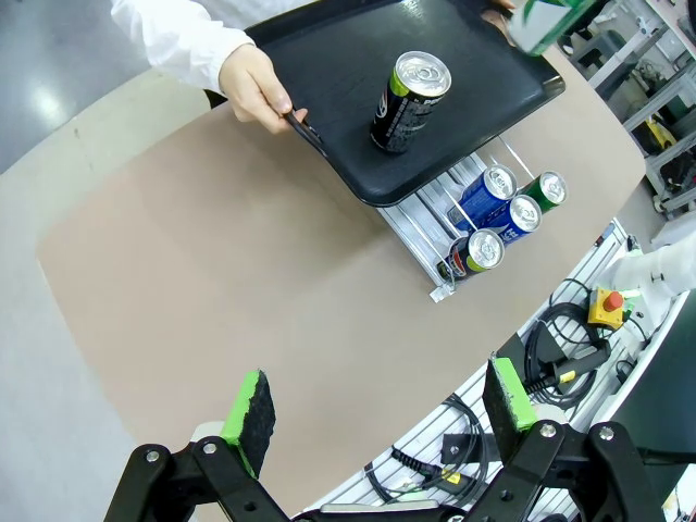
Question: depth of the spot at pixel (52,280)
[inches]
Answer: 19.8 in

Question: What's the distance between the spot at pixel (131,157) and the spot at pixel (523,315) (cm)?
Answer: 157.3 cm

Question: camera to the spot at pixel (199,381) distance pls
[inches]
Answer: 20.2 in

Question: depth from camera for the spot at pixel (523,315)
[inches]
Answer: 24.0 in

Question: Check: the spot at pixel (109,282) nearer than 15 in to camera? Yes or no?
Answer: No

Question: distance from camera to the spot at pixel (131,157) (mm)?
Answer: 1456 mm

